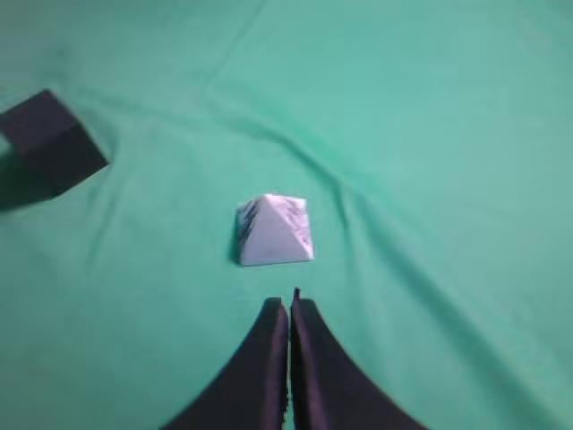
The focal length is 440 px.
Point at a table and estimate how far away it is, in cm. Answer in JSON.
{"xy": [422, 180], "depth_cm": 39.8}
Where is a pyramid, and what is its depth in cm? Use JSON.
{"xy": [273, 231], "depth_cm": 34.4}
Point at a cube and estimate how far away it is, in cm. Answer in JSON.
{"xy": [50, 140], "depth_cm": 36.0}
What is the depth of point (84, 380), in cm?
31.2
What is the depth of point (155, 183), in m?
0.41
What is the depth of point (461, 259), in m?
0.35
